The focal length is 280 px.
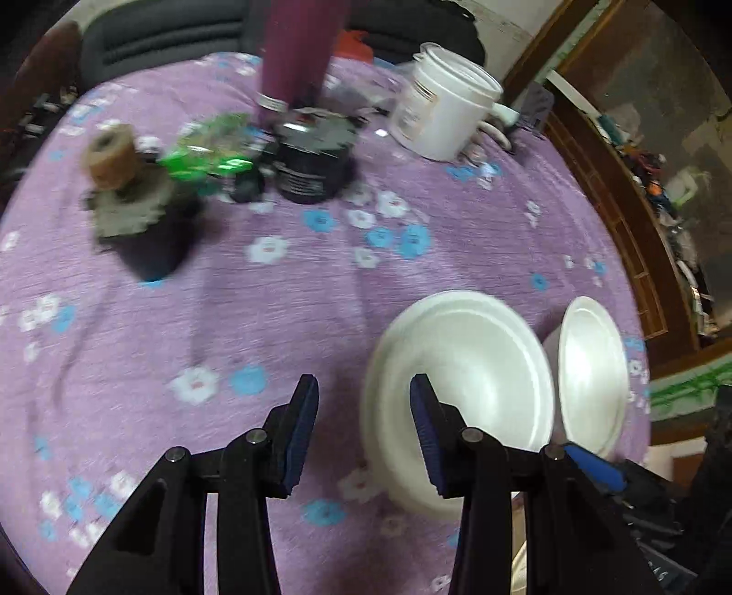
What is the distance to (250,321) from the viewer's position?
15.7cm

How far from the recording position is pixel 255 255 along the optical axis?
0.567ft

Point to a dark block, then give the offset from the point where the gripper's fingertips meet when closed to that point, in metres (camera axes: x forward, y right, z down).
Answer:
[133,206], offset (-0.026, -0.123, -0.089)

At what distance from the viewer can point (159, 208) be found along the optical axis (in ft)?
0.366

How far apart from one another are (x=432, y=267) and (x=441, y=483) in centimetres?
15.7

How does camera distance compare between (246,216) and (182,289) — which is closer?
(182,289)

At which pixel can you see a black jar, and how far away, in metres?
(311, 160), 0.164 metres

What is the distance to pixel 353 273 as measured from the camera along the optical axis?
18.7 cm

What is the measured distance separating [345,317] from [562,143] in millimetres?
1201

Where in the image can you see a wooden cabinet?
(641, 256)

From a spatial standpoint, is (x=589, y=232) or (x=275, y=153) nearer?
(x=275, y=153)

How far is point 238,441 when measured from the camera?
7.1 centimetres

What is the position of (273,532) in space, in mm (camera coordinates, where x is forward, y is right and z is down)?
(119, -53, 131)

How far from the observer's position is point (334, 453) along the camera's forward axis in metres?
0.147

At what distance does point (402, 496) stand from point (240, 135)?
0.257 metres

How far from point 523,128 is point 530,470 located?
1.447ft

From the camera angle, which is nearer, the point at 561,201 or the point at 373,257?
the point at 373,257

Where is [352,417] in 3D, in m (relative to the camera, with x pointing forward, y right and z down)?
(0.157, -0.007, 0.064)

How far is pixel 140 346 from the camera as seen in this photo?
130 mm

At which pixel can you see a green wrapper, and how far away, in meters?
(210, 151), 0.157 meters

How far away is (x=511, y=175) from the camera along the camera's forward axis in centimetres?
30.4
